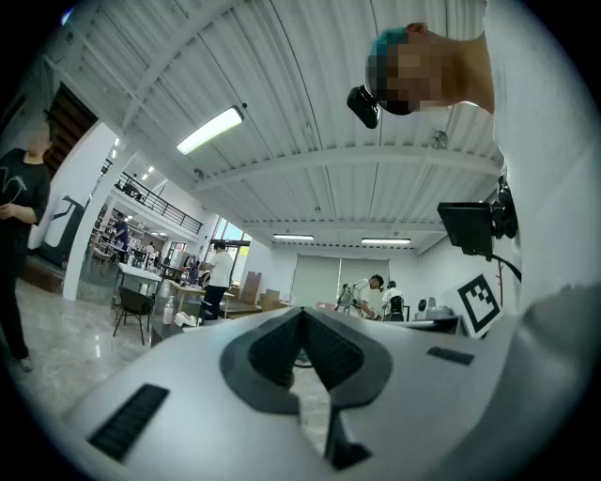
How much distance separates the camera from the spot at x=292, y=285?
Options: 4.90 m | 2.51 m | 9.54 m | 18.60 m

4.90 m

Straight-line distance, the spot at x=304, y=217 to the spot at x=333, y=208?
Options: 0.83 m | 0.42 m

0.83 m

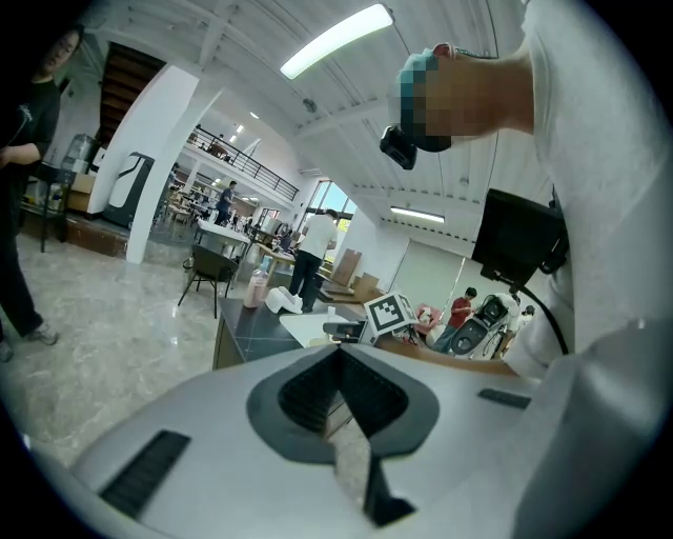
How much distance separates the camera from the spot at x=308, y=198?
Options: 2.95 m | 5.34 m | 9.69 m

5.34 m

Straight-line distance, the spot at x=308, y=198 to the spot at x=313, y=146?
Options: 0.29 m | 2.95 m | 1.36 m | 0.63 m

2.95 m

